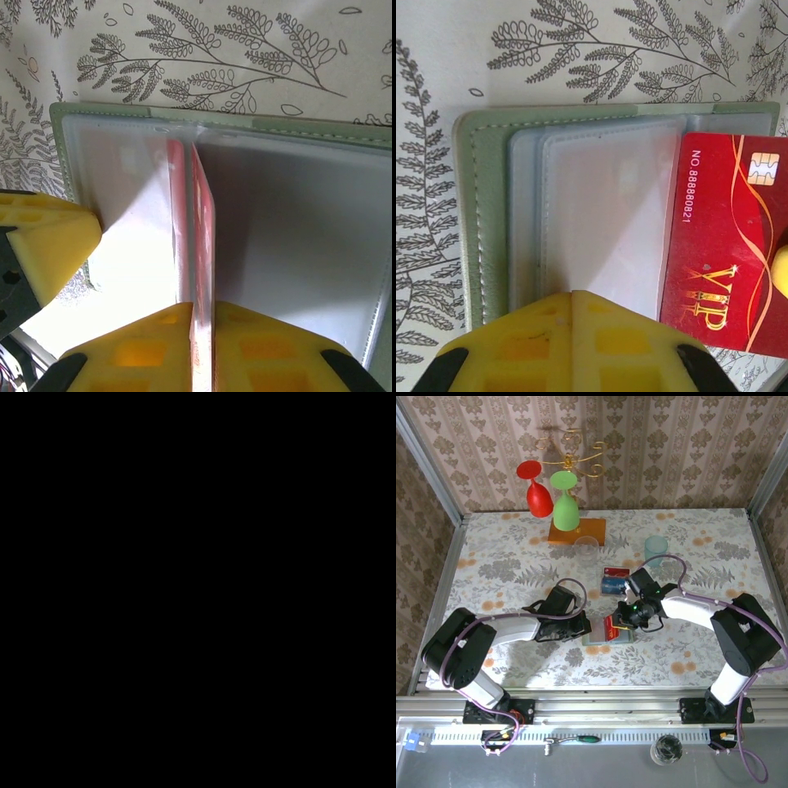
The gripper's remaining advance to be level with the red credit card near 739,246 is three centimetres.
Compared with the fingertips, the red credit card near 739,246 sits off to the side by six centimetres right.
